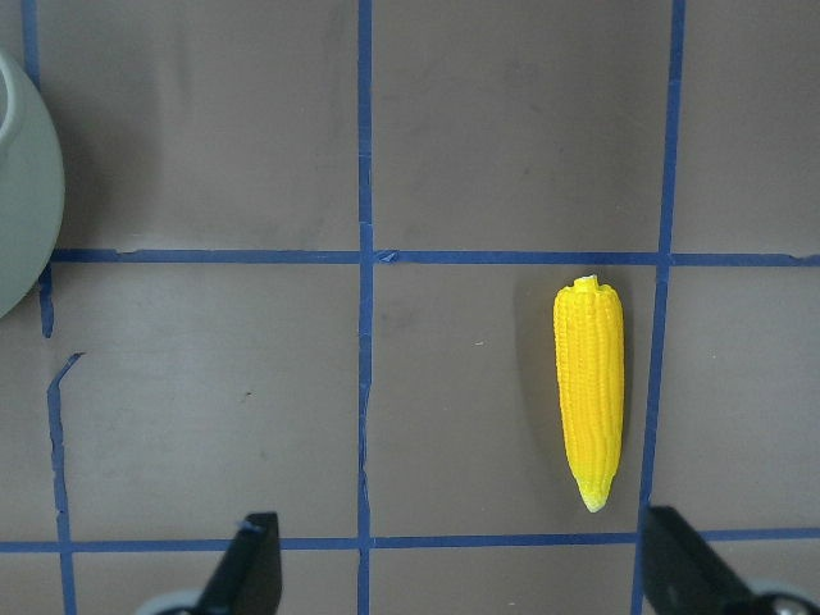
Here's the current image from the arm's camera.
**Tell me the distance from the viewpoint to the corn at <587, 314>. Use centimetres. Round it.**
43 centimetres or so.

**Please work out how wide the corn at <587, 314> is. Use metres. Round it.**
0.05 metres, roughly.

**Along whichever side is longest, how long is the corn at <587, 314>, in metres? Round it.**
About 0.19 metres, I think.

